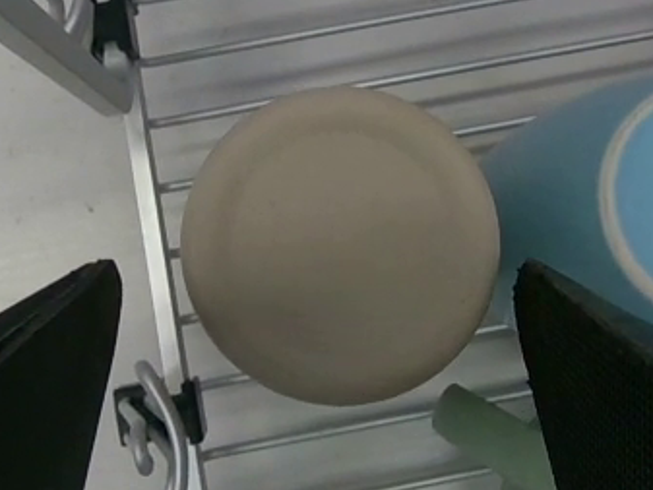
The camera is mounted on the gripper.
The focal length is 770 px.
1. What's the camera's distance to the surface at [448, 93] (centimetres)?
32.1 centimetres
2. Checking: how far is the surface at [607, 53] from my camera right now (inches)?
12.7 inches
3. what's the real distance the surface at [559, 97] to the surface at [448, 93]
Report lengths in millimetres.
47 millimetres
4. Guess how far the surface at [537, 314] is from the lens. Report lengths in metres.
0.139 metres
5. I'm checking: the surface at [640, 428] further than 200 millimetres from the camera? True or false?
false
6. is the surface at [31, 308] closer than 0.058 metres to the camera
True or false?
false
